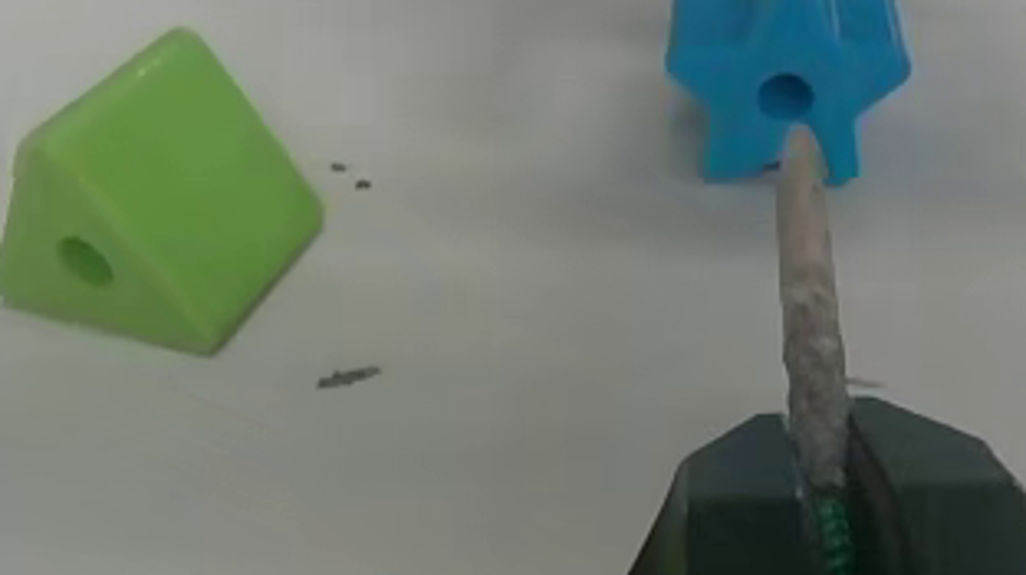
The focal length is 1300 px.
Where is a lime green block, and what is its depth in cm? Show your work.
Pixel: (159, 202)
Edge pixels: (28, 311), (272, 132)
Span in pixels = √((272 − 28)² + (311 − 132)²) = 303 px
Actual span ≈ 3.8 cm
Depth = focal length × actual span / span in pixels = 1300 × 3.8 / 303 = 16.3 cm
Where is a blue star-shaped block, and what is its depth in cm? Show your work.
Pixel: (787, 37)
Edge pixels: (672, 38), (902, 45)
Span in pixels = √((902 − 672)² + (45 − 38)²) = 230 px
Actual span ≈ 3.2 cm
Depth = focal length × actual span / span in pixels = 1300 × 3.2 / 230 = 18.1 cm
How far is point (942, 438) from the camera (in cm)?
8.7
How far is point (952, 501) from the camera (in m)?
0.079
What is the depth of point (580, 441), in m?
0.149
